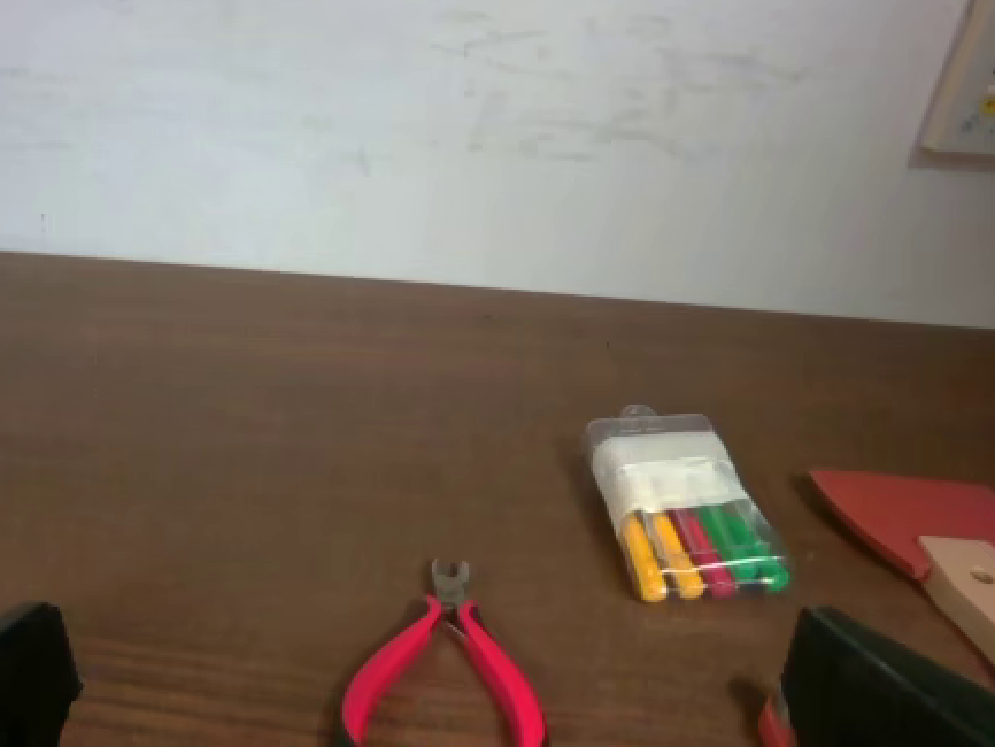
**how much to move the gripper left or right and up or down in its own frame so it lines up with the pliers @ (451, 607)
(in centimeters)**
To center the pliers @ (451, 607) on the tool axis, the gripper moves 1.2 centimeters to the right and 14.8 centimeters down.

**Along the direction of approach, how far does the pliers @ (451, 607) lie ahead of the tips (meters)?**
Moving straight along its axis, the tool tip reaches the level of the pliers @ (451, 607) after 0.168 meters.

